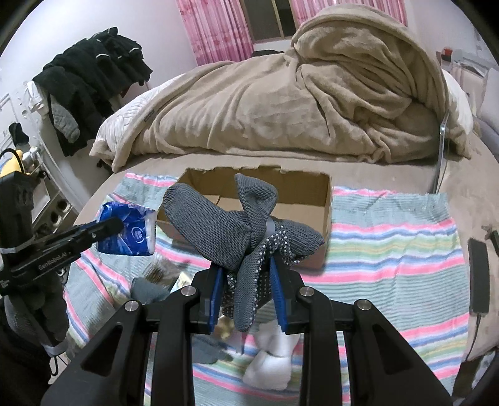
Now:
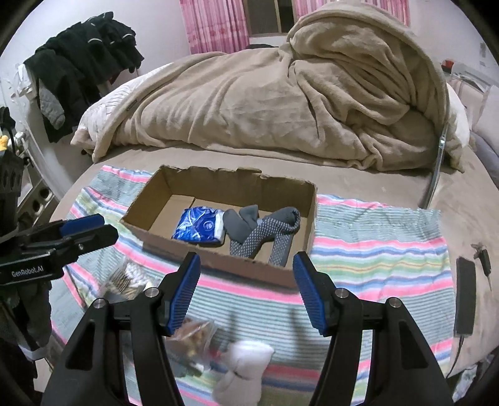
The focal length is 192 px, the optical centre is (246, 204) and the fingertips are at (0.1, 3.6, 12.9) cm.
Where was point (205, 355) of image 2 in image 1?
[237, 337]
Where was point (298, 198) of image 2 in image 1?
[315, 189]
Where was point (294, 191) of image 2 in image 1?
[311, 183]
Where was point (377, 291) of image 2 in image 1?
[393, 268]
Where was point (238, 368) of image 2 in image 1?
[270, 347]
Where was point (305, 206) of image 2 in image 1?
[322, 196]
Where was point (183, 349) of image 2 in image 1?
[217, 331]
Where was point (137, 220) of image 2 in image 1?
[167, 220]
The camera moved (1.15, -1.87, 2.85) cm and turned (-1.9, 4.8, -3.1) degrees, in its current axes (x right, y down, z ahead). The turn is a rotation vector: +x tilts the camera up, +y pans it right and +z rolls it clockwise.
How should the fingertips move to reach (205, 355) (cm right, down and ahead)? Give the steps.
Match in image 1: (237, 337)
Lens distortion: too large to triangulate
Depth by eye ≈ 15.8 cm
Right of the camera ≈ -4.6 cm
Down from the camera ≈ 16.4 cm
From the fingertips = (right, down, depth) − fingertips = (-4.6, 16.4, 15.8) − (0.1, 3.6, 12.9) = (-4.7, 12.8, 2.9) cm
Between the fingers? no
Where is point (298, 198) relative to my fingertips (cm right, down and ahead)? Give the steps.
Match in image 1: (315, 189)
Lens distortion: small
Without the rotation = (315, 189) rotated by (1.9, -4.8, 3.1) degrees = (298, 186)
Shift in y = 186 − 198 = -12 px
Pixels from centre = 186 − 204 = -18 px
Depth = (focal length × move down − pixels from centre × move ahead) / shift = (192 × (-1.87) − (-18) × 2.85) / (-12) = (-359.04 − (-51.3)) / (-12) = -307.74 / (-12) = 25.6 cm
Right of the camera = (x − centre x) × depth / focal length = (298 − 246) × 25.6 / 192 = 6.9 cm
Down from the camera = (y − centre y) × depth / focal length = (198 − 204) × 25.6 / 192 = -0.8 cm
From the fingertips = (right, down, depth) − fingertips = (6.9, -0.8, 25.6) − (0.1, 3.6, 12.9) = (6.8, -4.4, 12.7) cm
Between the fingers? no
